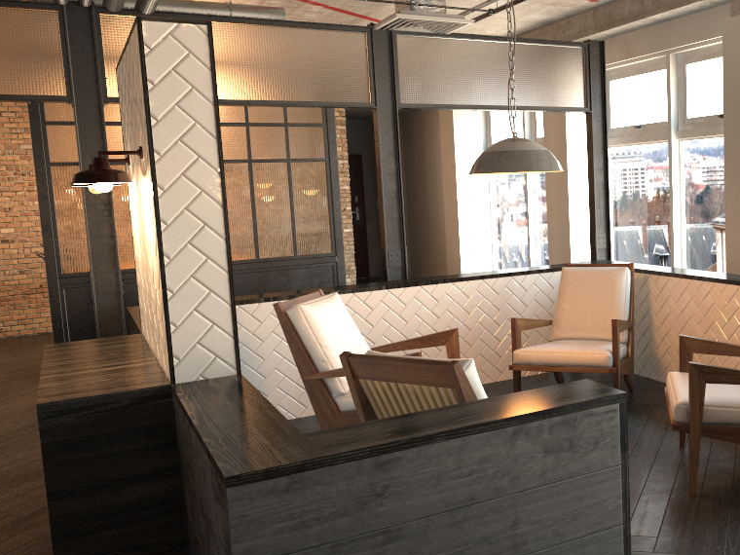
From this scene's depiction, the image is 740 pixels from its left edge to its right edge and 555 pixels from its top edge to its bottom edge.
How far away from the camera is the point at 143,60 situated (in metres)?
3.11

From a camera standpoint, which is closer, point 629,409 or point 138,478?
point 138,478

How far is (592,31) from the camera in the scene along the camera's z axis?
24.2 feet

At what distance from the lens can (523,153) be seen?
4084 mm

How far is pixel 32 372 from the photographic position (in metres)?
8.23

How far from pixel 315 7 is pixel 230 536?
6.17 meters

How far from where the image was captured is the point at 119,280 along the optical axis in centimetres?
607

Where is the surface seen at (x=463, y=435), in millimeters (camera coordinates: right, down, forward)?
(262, 445, 2298)

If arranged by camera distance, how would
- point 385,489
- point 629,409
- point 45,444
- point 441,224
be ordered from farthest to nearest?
point 441,224
point 629,409
point 45,444
point 385,489

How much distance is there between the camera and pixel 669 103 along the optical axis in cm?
688

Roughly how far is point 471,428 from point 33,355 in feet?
25.0

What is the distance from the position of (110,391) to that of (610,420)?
1768mm

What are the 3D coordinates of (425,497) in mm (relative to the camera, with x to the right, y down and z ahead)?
(157, 604, 2277)

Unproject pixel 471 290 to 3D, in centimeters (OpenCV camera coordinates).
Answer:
(74, 10, 604)

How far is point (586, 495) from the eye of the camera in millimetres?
2442

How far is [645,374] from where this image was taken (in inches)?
230

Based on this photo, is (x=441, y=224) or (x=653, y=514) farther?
(x=441, y=224)

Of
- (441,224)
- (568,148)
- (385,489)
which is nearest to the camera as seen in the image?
(385,489)

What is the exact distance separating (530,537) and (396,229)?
14.5 ft

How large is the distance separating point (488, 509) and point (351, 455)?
1.48 feet

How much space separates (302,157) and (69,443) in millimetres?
4600

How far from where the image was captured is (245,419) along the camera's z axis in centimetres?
263

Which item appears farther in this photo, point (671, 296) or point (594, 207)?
point (594, 207)
